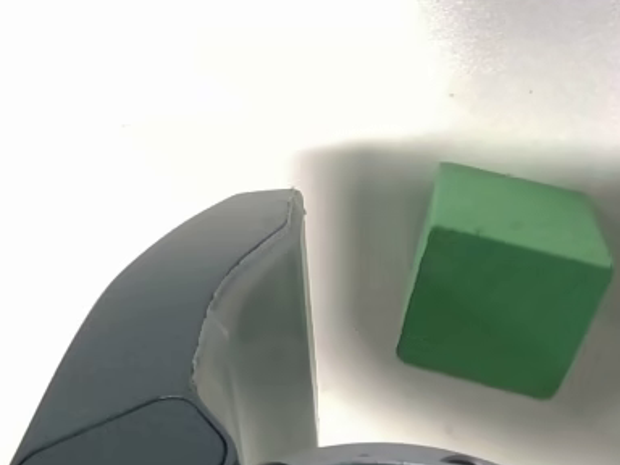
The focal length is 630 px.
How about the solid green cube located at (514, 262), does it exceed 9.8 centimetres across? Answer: No
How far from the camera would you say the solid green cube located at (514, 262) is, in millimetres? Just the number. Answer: 138
